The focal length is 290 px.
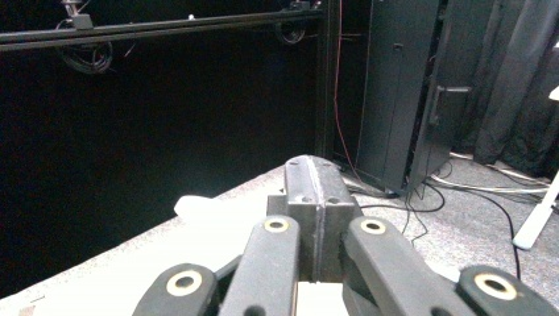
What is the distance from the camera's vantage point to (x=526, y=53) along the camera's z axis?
1537mm

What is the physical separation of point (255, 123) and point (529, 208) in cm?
157.9

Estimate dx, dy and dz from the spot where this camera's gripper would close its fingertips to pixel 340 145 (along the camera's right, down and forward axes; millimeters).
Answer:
(355, -79, 1583)

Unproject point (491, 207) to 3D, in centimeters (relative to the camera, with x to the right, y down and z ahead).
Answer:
(119.4, 28.0, 160.2)

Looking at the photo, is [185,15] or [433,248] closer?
[185,15]

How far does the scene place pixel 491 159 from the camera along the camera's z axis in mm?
1907

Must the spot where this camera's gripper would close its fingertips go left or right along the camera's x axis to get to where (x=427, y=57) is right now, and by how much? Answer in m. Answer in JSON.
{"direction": "right", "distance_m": 0.632}

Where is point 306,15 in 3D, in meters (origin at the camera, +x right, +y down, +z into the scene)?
(0.120, -0.627, 1.253)

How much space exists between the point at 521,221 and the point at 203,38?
1.791m

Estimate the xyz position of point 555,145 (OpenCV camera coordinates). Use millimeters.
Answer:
(1616, -72, 1666)

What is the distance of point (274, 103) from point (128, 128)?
667 mm

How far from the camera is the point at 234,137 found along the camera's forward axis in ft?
4.345

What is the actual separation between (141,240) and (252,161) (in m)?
0.606

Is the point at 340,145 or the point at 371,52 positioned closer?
the point at 371,52

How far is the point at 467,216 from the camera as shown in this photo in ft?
5.051

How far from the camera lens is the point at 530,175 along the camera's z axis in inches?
70.98

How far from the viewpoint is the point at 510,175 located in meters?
1.833

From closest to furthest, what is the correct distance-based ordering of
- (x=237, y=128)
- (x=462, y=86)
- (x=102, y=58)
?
(x=102, y=58)
(x=237, y=128)
(x=462, y=86)

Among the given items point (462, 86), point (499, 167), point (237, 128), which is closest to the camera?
point (237, 128)

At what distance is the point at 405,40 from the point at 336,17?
0.322 meters

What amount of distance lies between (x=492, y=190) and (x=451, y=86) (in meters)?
0.748

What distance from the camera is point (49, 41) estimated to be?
30.14 inches

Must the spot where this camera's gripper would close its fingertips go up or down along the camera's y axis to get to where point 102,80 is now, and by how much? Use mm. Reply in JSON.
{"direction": "up", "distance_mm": 252}

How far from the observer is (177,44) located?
101.6 cm

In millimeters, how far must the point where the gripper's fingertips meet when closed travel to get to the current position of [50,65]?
1006

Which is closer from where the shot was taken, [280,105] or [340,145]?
[280,105]

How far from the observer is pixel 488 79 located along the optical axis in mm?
1756
